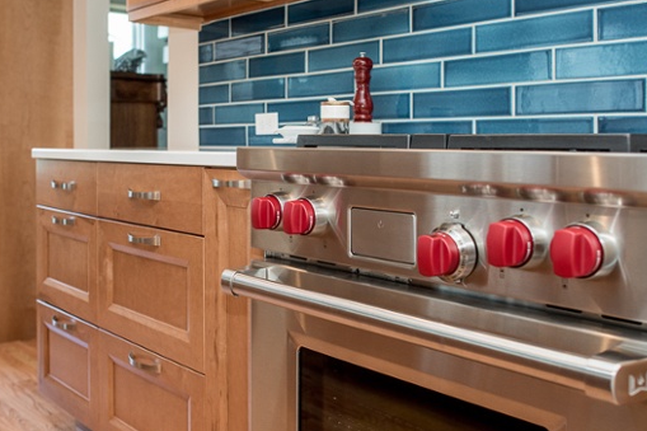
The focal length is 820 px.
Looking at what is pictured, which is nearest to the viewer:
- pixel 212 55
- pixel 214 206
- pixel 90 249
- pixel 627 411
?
pixel 627 411

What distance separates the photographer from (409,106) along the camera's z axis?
1963mm

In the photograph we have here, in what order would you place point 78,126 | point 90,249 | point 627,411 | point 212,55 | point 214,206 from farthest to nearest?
point 78,126 > point 212,55 > point 90,249 > point 214,206 > point 627,411

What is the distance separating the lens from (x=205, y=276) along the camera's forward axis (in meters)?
1.73

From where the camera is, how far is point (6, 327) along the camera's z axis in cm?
369

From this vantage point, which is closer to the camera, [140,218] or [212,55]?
[140,218]

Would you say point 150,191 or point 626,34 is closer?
point 626,34

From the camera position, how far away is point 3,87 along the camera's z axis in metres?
3.63

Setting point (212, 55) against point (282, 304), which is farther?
point (212, 55)

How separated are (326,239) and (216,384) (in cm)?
55

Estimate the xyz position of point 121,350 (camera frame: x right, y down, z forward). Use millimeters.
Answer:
(-519, 346, 2057)

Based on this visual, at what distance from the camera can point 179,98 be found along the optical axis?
279 centimetres

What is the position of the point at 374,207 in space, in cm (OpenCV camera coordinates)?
(8, -1, 123)

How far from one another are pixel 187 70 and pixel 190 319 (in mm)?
1217

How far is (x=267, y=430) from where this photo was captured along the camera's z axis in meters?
1.48

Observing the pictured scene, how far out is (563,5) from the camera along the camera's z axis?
1.66m

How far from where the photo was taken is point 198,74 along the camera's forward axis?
2.70 meters

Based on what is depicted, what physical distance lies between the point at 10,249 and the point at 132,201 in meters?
1.97

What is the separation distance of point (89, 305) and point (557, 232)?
61.7 inches

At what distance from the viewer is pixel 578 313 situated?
0.99 meters

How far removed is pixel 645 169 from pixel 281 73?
1.57m

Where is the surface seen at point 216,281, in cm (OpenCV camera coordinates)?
(-23, 14, 171)

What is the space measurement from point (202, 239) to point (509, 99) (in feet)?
2.32
